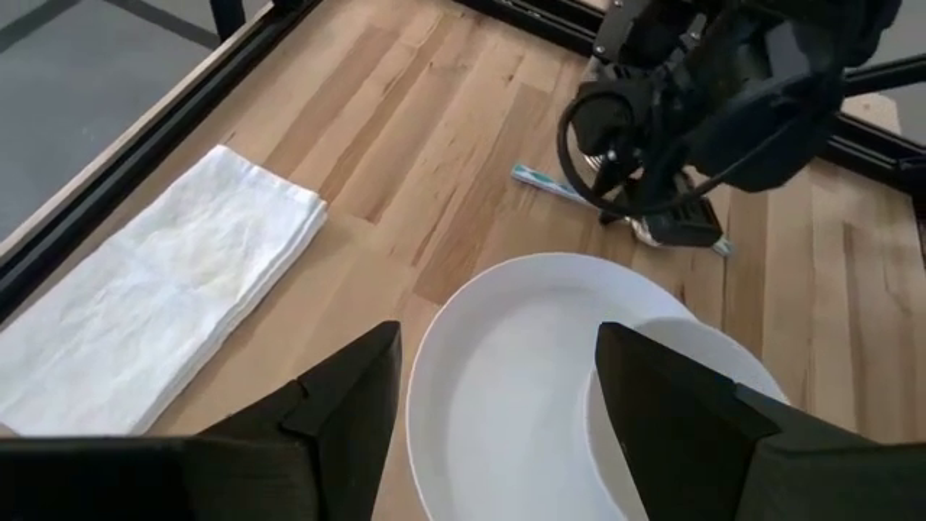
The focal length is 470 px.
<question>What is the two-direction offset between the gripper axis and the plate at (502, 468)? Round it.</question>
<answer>You'd move 1 cm right and 19 cm down.</answer>
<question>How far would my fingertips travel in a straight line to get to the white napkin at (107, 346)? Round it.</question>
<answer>Roughly 32 cm.</answer>
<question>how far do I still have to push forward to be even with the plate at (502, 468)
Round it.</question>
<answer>Around 17 cm forward.</answer>
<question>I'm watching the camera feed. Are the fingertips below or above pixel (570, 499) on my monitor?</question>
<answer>The fingertips appear above pixel (570, 499) in the photo.</answer>
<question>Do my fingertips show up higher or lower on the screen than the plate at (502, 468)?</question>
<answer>In the 2D image, the fingertips appear higher than the plate at (502, 468).</answer>
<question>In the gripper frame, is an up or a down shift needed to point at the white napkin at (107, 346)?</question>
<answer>You'd move down.</answer>
